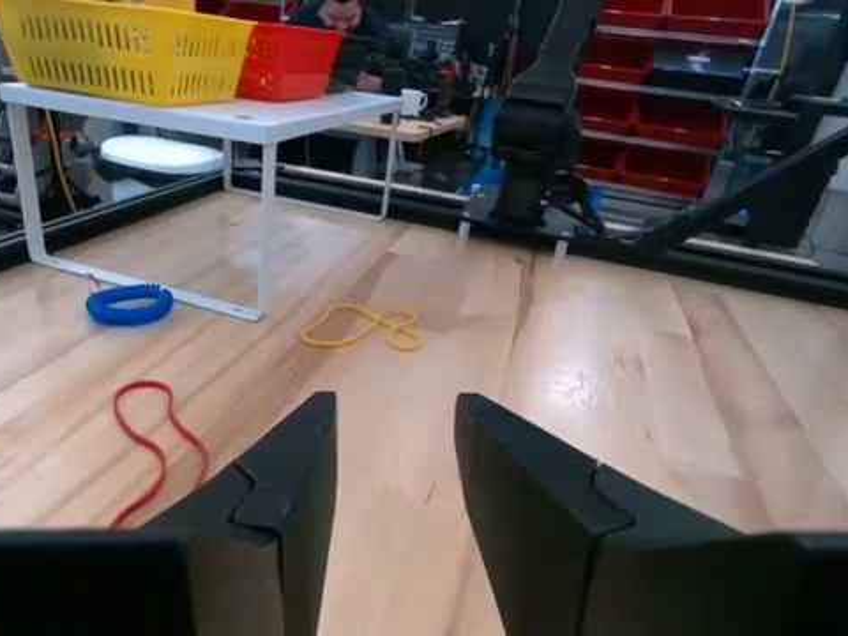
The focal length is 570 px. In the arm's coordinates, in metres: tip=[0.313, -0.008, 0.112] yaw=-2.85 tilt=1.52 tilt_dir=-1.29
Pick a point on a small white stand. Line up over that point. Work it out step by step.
Small white stand: at (249, 122)
Going straight down, the gripper lands: below the picture
Gap right in the picture ~ -0.075 m
Gap up in the picture ~ 0.280 m
Picture right, in the arm's axes = (cos(yaw), sin(yaw)) = (cos(-2.85), sin(-2.85)) = (-0.958, -0.287)
Picture up, in the arm's axes = (-sin(yaw), cos(yaw)) = (0.287, -0.958)
Move = gap right * picture right + gap up * picture up = -0.075 * (-0.958, -0.287) + 0.280 * (0.287, -0.958) = (0.152, -0.247) m
Goal = tip + move = (0.313, -0.008) + (0.152, -0.247) = (0.465, -0.255) m
Distance to move = sqrt(0.152**2 + (-0.247)**2) = 0.290 m
Lined up already (within 0.02 m)? 0.290 >= 0.02, so no
